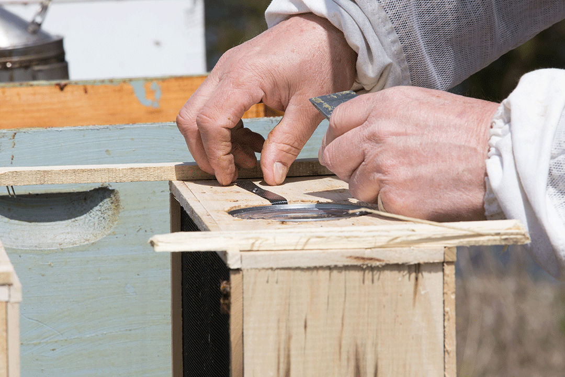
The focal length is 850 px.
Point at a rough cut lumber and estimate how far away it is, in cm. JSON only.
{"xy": [347, 236], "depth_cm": 55.1}
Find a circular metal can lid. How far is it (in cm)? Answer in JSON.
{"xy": [298, 212], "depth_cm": 67.9}
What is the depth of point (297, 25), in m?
0.800
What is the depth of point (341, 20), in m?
0.768
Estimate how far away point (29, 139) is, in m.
0.853
